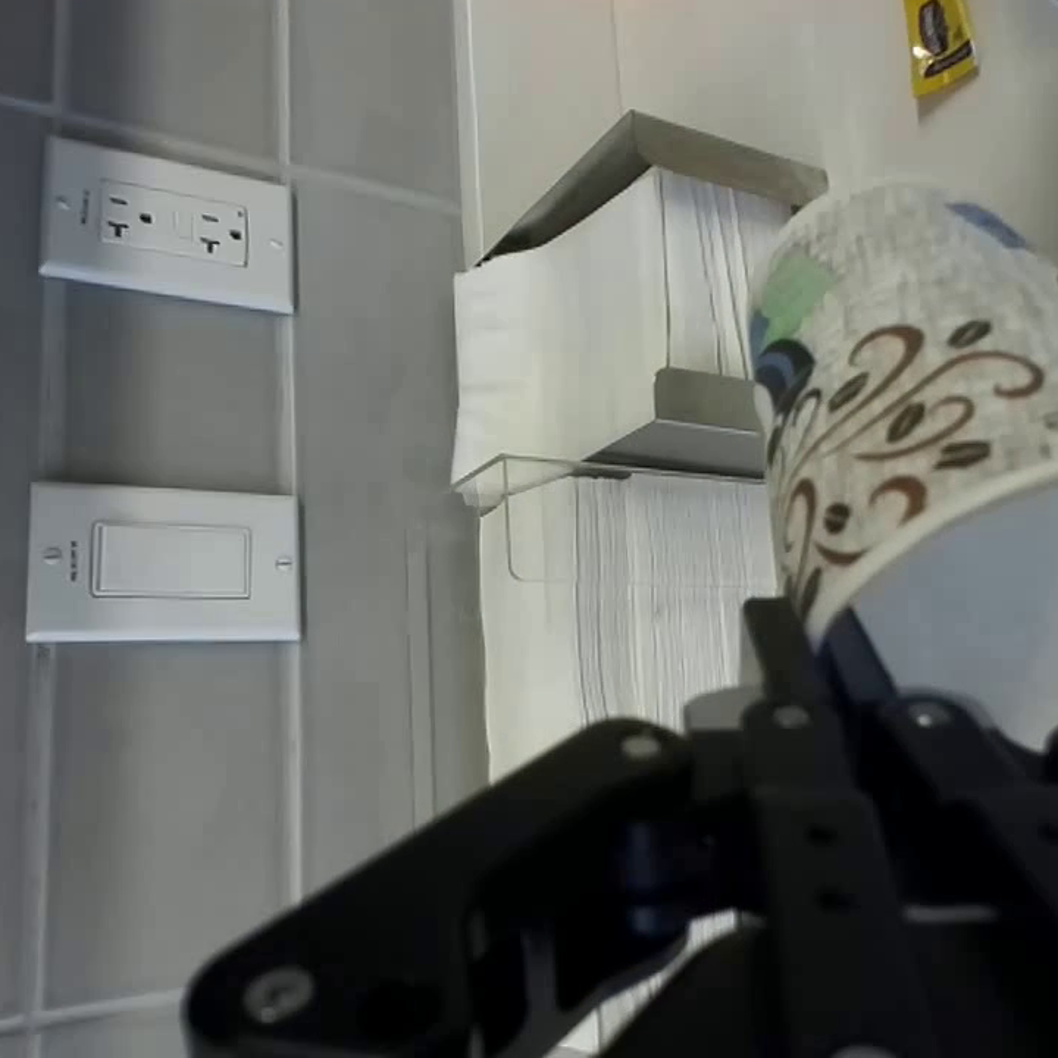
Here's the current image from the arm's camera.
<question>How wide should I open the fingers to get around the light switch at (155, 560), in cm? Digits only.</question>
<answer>3.4</answer>
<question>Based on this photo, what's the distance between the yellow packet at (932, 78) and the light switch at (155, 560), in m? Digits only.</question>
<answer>0.408</answer>
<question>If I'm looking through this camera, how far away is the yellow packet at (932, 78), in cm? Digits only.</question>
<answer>47.0</answer>
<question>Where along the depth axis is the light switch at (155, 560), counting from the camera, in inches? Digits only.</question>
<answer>19.4</answer>
